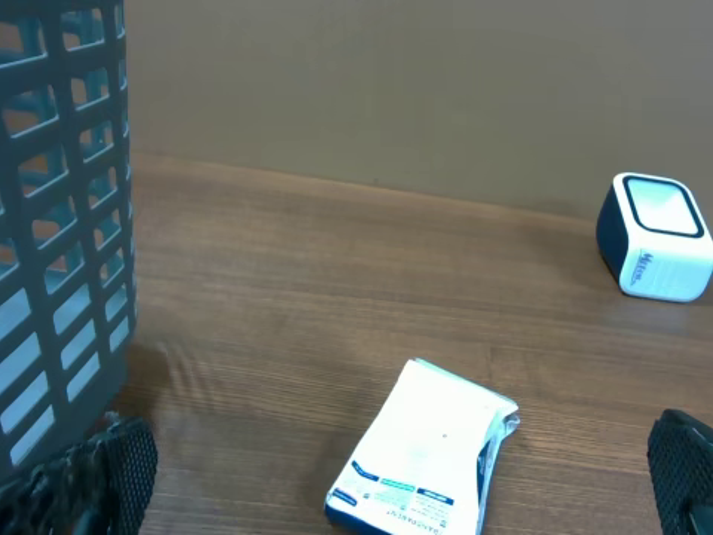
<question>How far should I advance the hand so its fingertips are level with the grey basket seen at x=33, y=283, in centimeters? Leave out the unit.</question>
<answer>9.6</answer>
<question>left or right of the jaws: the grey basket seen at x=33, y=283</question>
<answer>left</answer>
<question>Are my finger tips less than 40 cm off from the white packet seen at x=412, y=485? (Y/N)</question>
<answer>Y</answer>
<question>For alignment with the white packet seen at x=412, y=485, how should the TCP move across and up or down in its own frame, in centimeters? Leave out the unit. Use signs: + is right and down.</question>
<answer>(0.4, 13.9)</answer>
